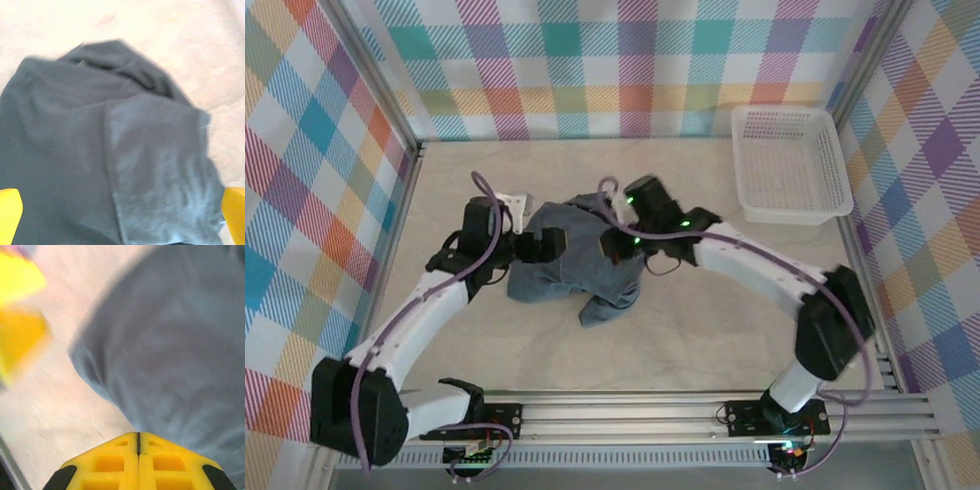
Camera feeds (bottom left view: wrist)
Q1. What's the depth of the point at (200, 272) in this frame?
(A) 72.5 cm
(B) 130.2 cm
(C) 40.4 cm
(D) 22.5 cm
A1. D

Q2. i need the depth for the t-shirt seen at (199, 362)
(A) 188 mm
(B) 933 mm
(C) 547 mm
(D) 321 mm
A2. A

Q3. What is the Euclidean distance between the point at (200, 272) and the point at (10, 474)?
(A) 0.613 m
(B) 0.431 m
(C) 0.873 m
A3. B

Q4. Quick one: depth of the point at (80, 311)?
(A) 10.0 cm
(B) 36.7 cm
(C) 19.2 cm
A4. B

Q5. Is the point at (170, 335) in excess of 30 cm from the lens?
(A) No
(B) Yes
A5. A

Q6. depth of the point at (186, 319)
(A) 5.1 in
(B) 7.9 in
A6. B

